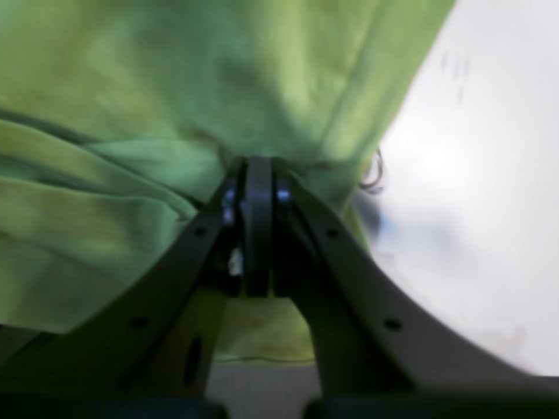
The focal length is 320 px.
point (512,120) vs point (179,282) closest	point (179,282)
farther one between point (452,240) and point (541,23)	point (452,240)
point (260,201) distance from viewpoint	90 millimetres
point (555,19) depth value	102 millimetres
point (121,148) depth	125 millimetres
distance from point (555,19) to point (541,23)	4 millimetres
